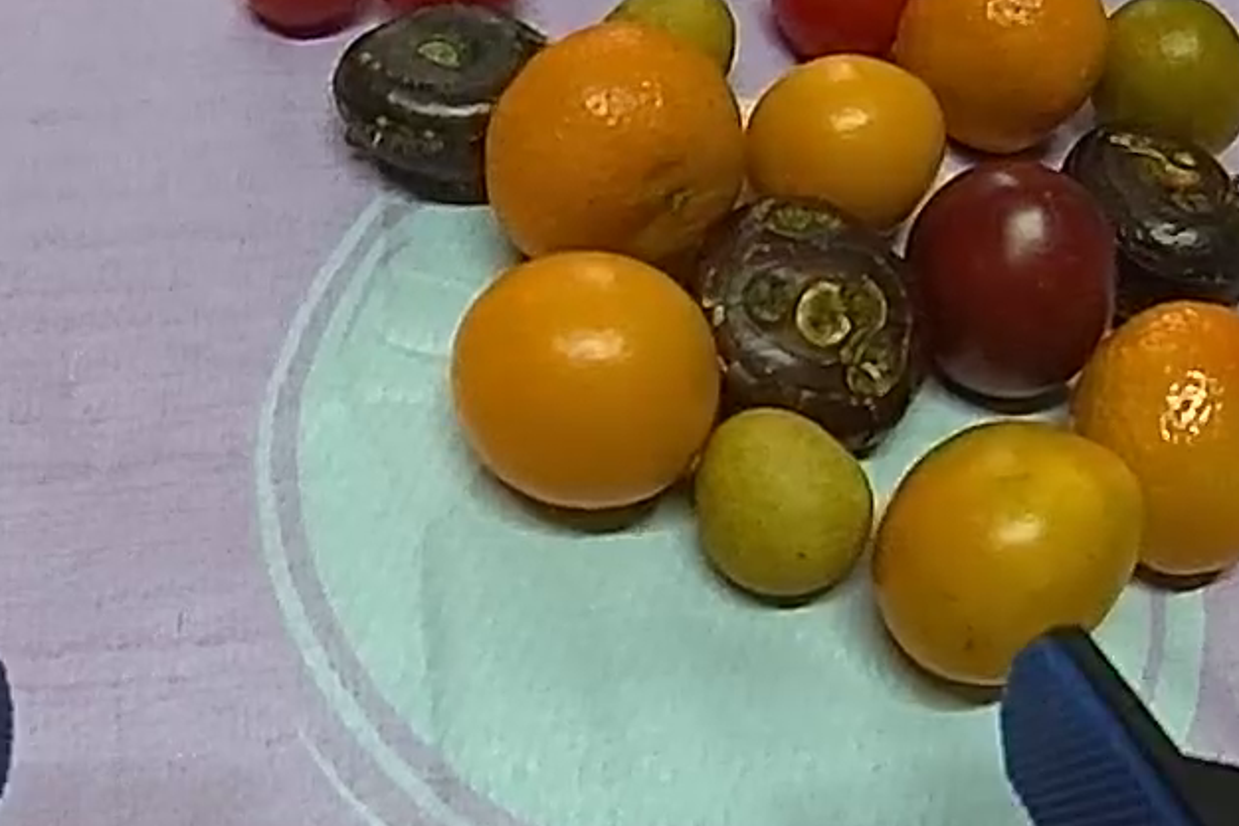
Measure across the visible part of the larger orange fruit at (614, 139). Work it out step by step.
Physical span ≈ 4.2 cm
Endpoints: (488, 132), (743, 148)
Apparent span = √((743 − 488)² + (148 − 132)²) = 256 px
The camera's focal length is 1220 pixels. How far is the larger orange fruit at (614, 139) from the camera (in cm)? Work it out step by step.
Distance = focal length × physical span / apparent span = 1220 × 4.2 / 256 = 20.0 cm
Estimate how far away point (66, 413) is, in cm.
18.8
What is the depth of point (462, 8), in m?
0.231
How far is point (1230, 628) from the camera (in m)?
0.171
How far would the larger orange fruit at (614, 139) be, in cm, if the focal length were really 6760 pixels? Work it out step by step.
Distance = focal length × physical span / apparent span = 6760 × 4.2 / 256 = 110.9 cm
